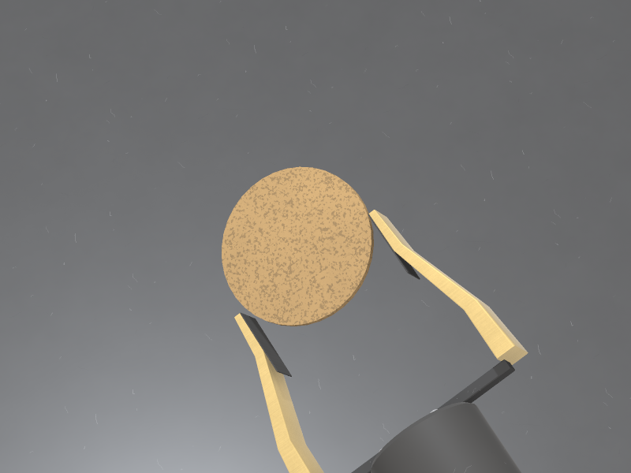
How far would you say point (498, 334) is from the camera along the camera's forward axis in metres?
1.077

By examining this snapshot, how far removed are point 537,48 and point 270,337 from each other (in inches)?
18.36

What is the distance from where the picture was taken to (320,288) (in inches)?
44.54

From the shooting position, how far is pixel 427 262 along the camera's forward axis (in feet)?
3.615

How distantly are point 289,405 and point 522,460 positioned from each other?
832 millimetres

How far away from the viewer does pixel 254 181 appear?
6.984 feet

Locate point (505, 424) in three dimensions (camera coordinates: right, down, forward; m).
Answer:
(0.182, 0.180, 1.949)

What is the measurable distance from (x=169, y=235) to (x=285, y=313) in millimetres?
967

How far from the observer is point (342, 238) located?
1133 mm

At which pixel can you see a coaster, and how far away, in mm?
(297, 246), 1142 mm

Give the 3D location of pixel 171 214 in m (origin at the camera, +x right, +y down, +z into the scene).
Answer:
(-0.149, -0.022, 2.107)

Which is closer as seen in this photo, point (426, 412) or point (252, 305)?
point (252, 305)

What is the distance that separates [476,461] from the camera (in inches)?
41.51

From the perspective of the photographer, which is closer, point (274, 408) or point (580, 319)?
point (274, 408)

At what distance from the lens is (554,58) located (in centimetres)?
221.3

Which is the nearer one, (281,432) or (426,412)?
(281,432)

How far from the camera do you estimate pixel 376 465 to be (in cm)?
107.5

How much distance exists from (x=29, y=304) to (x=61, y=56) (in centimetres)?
32.7
